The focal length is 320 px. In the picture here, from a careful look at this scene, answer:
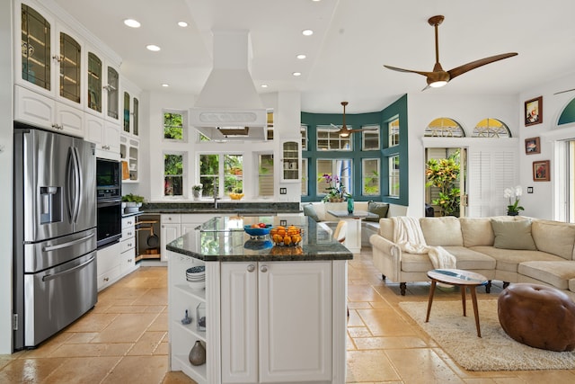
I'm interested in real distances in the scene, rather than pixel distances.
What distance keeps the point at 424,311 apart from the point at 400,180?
12.5ft

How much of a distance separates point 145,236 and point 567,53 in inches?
270

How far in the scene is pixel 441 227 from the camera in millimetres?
4461

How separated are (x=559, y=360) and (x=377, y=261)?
2.22 meters

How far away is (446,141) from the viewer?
6270mm

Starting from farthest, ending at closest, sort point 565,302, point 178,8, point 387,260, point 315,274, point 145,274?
point 145,274 > point 387,260 > point 178,8 > point 565,302 > point 315,274

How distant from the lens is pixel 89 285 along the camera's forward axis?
333 cm

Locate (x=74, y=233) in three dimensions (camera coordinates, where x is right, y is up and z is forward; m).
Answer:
(-2.03, -0.39, 3.06)

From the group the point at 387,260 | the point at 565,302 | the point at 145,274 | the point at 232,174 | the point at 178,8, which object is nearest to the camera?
the point at 565,302

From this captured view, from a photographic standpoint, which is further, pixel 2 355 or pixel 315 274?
pixel 2 355

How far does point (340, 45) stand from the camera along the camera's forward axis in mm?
4105

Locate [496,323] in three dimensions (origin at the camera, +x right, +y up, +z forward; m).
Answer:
(2.01, -1.26, 3.09)

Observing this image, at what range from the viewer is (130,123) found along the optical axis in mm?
5383

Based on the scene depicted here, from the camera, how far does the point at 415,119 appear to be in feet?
20.7

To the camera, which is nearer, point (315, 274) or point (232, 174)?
point (315, 274)

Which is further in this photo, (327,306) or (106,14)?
(106,14)

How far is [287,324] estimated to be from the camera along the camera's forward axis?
2.01 metres

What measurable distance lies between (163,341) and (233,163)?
156 inches

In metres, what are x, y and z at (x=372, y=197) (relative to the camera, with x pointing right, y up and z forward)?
(2.09, -0.13, 7.91)

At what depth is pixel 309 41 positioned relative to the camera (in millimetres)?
3537

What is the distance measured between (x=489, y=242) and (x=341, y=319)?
348 cm

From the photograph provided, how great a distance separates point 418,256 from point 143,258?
4.28 m

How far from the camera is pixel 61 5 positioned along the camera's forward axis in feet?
9.97
